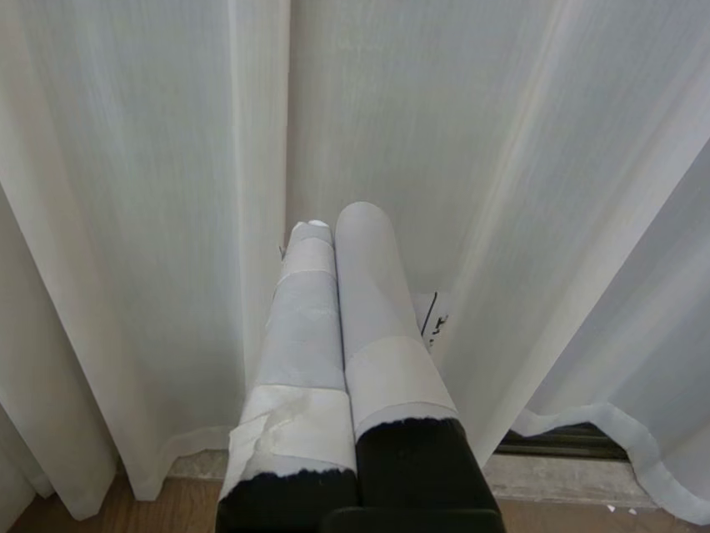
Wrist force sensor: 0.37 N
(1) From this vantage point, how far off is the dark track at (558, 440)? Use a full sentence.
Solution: The dark track at (558, 440) has a depth from the camera of 942 millimeters.
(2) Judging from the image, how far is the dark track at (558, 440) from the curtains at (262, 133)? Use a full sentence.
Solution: From the dark track at (558, 440) to the curtains at (262, 133) it is 783 millimeters.
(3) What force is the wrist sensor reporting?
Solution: 0.37 N
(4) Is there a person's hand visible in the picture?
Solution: No, none is visible.
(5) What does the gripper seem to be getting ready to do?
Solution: Possibly grasp or move a curtain
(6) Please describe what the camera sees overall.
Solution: Pale, thin curtains hang in folds and fill most of the view. A gripper with two white-wrapped fingers and a black base points toward them. Below the curtains there is a strip of pale sill and some brown wooden floor.
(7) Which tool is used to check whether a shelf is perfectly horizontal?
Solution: A spirit level
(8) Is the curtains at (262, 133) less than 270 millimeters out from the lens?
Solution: no
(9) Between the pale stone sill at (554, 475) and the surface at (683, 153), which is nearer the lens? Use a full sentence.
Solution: Weighing the surface at (683, 153) against the pale stone sill at (554, 475) for camera distance, the nearer is the surface at (683, 153).
